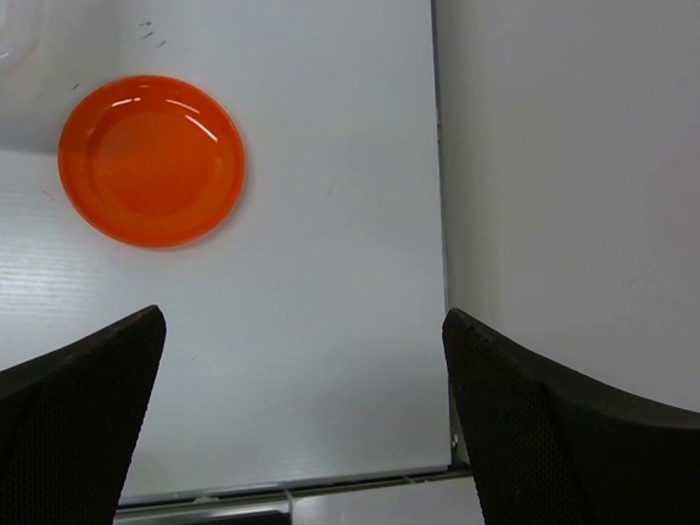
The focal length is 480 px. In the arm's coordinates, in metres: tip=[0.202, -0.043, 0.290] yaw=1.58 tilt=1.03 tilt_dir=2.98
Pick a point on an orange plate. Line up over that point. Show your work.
Orange plate: pixel (152, 157)
Where the gripper would land: (230, 320)
Offset right in the image ≈ -0.071 m
Offset up in the image ≈ 0.139 m
Image right, in the arm's axes = (cos(yaw), sin(yaw)) = (cos(1.58), sin(1.58)) = (-0.009, 1.000)
Image up, in the arm's axes = (-sin(yaw), cos(yaw)) = (-1.000, -0.009)
Move = offset right × image right + offset up × image up = -0.071 × (-0.009, 1.000) + 0.139 × (-1.000, -0.009) = (-0.138, -0.072) m
Goal = tip + move = (0.202, -0.043) + (-0.138, -0.072) = (0.064, -0.115) m
Length of the move = √((-0.138)² + (-0.072)²) = 0.156 m
Lined up before the move (within 0.02 m)? 0.156 ≥ 0.02, so no
